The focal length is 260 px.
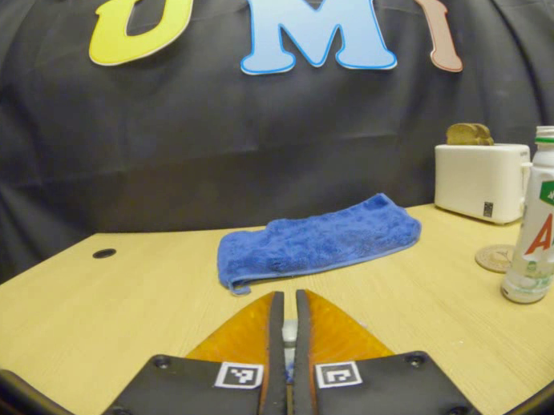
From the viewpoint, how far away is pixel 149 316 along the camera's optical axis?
26.6 centimetres

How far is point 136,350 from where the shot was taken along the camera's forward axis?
199 mm

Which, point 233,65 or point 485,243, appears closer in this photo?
point 485,243

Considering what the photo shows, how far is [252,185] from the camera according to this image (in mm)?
560

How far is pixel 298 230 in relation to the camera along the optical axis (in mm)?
451

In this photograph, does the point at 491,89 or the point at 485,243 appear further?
the point at 491,89

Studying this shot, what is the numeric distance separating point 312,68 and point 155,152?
0.421 m

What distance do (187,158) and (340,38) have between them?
48.7 cm

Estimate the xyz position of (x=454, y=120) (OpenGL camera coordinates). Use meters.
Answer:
(0.479, 0.252, -0.520)

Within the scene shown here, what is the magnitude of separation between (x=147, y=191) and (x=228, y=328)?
1.822ft

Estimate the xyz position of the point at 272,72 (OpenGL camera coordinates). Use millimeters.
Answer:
(-13, 334, -480)

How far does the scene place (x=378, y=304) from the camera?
25.6 centimetres

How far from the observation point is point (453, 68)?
47.7cm

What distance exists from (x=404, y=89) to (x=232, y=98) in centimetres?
41.3

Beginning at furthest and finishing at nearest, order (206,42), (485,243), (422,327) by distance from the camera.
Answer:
(206,42)
(485,243)
(422,327)

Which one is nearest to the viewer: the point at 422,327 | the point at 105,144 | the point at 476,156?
the point at 422,327

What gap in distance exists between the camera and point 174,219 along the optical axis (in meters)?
0.591

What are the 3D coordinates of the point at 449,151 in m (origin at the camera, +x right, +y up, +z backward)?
(0.384, 0.132, -0.454)

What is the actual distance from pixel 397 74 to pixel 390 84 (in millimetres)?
41

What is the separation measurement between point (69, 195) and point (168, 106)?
1.412 ft

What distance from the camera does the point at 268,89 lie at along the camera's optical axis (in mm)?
493

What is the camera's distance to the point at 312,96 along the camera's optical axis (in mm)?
498

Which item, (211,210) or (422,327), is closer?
(422,327)
